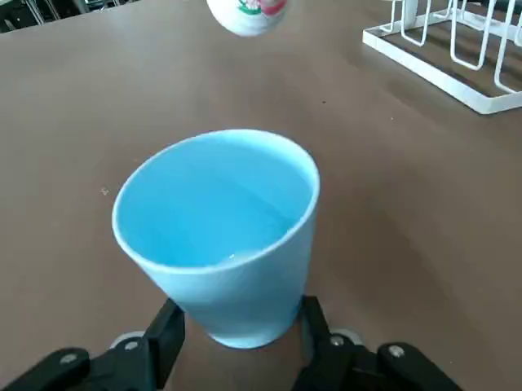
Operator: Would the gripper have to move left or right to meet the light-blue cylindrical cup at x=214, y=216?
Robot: left
